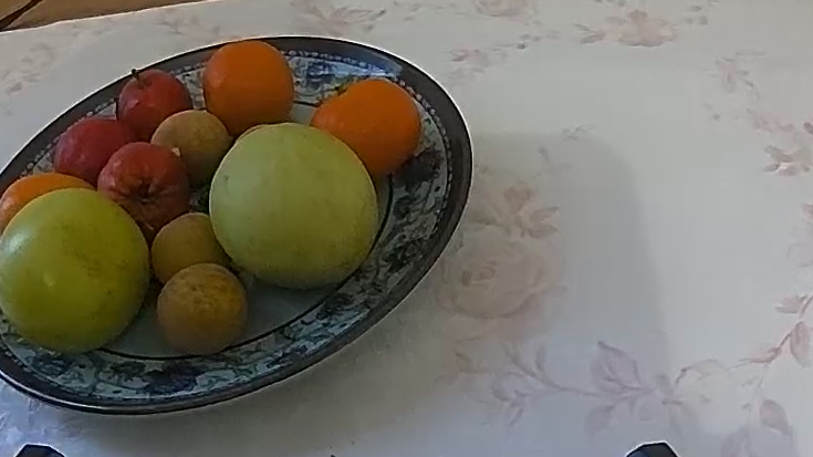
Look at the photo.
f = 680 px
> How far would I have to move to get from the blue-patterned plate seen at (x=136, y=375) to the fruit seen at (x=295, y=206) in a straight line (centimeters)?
Approximately 6 cm
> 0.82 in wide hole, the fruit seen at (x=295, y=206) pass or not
No
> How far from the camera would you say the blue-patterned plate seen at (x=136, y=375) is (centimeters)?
Approximately 18 cm
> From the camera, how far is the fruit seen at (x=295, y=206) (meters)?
Approximately 0.17 m
